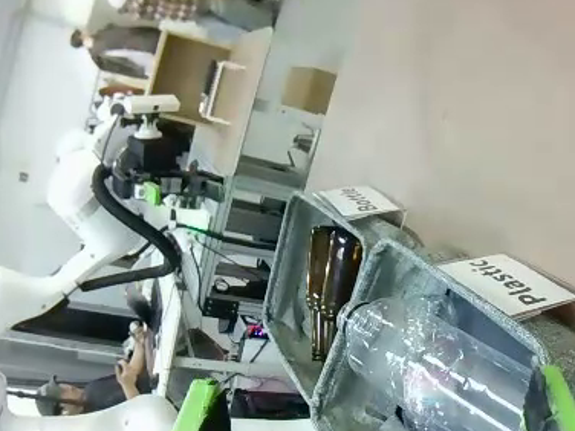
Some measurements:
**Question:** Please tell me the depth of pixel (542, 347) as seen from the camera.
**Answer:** 0.32 meters

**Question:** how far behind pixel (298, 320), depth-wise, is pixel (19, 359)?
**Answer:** 3.55 meters

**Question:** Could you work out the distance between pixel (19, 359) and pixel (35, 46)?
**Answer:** 2.84 meters

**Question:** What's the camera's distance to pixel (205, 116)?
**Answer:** 2.29 meters

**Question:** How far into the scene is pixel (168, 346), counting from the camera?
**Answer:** 2.31 meters

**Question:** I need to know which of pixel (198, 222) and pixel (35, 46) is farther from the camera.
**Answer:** Pixel (35, 46)

